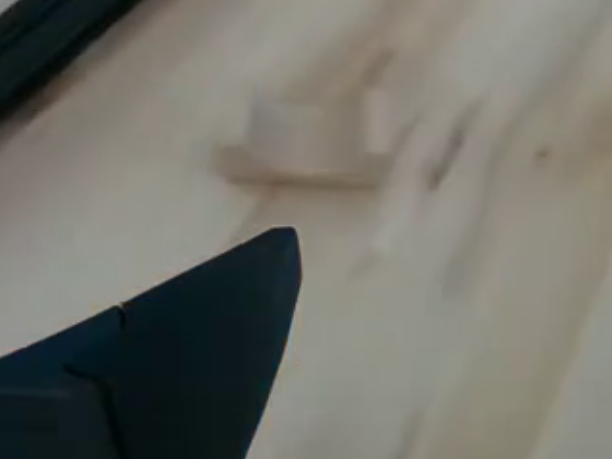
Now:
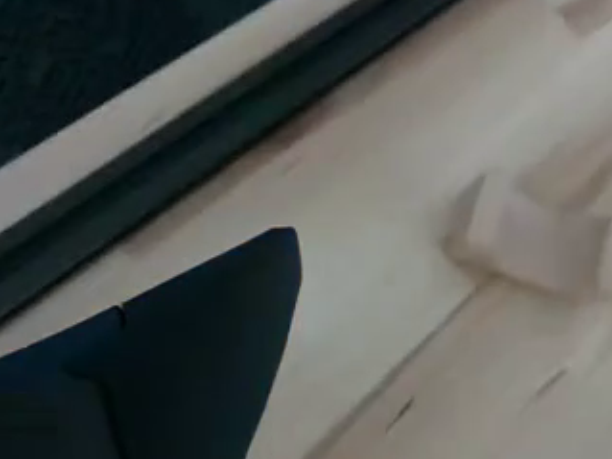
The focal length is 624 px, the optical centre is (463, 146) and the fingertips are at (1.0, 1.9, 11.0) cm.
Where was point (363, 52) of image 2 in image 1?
[83, 22]
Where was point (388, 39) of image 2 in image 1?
[111, 5]
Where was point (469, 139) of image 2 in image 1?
[229, 70]
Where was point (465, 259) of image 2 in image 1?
[247, 176]
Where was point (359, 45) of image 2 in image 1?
[73, 17]
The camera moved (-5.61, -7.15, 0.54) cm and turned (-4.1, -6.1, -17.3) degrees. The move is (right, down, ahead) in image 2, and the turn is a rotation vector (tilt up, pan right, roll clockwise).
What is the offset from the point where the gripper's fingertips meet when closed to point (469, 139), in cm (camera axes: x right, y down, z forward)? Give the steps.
Match in image 1: (229, 70)
Lens distortion: small
Corrected for the turn = (229, 70) rotated by (4.1, 6.1, 17.3) degrees = (337, -28)
Disparity in y = -28 − 139 = -167 px
Pixels from centre = -28 − 146 = -174 px
Depth = (focal length × move down − pixels from centre × move ahead) ÷ disparity = (624 × (-7.15) − (-174) × 0.54) ÷ (-167) = (-4461.6 − (-93.96)) ÷ (-167) = -4367.64 ÷ (-167) = 26.2 cm
Right of the camera = (x − centre x) × depth ÷ focal length = (469 − 463) × 26.2 ÷ 624 = 0.3 cm
Down from the camera = (y − centre y) × depth ÷ focal length = (139 − 146) × 26.2 ÷ 624 = -0.3 cm
Offset = (right, down, depth) − fingertips = (0.3, -0.3, 26.2) − (1.0, 1.9, 11.0) = (-0.7, -2.2, 15.2) cm
If I closed now, would that point be between the fingertips? no
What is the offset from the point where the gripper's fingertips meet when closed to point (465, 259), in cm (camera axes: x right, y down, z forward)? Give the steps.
Match in image 1: (247, 176)
Lens distortion: small
Corrected for the turn = (247, 176) rotated by (4.1, 6.1, 17.3) degrees = (325, 78)
Disparity in y = 78 − 259 = -181 px
Pixels from centre = 78 − 146 = -68 px
Depth = (focal length × move down − pixels from centre × move ahead) ÷ disparity = (624 × (-7.15) − (-68) × 0.54) ÷ (-181) = (-4461.6 − (-36.72)) ÷ (-181) = -4424.88 ÷ (-181) = 24.4 cm
Right of the camera = (x − centre x) × depth ÷ focal length = (465 − 463) × 24.4 ÷ 624 = 0.1 cm
Down from the camera = (y − centre y) × depth ÷ focal length = (259 − 146) × 24.4 ÷ 624 = 4.4 cm
Offset = (right, down, depth) − fingertips = (0.1, 4.4, 24.4) − (1.0, 1.9, 11.0) = (-0.9, 2.5, 13.4) cm
If I closed now, would that point be between the fingertips? no
